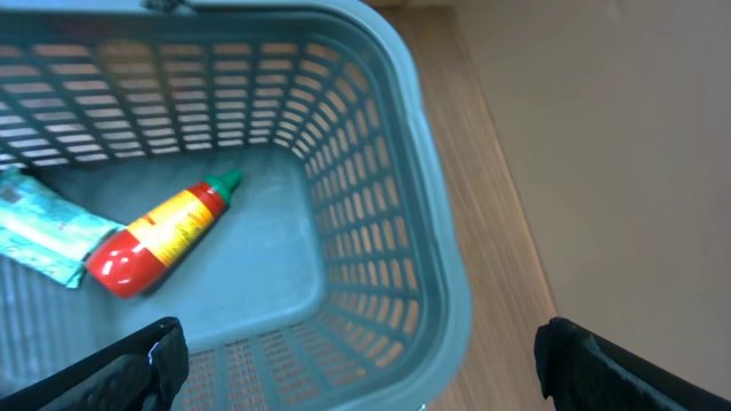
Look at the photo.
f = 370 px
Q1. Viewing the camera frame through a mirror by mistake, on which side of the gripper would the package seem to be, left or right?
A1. right

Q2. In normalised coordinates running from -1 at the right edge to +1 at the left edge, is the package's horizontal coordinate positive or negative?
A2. positive

